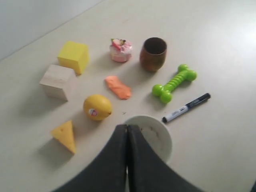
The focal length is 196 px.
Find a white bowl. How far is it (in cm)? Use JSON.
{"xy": [158, 134], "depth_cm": 44.9}
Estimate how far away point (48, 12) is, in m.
0.612
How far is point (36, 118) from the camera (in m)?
0.492
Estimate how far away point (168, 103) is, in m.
0.515
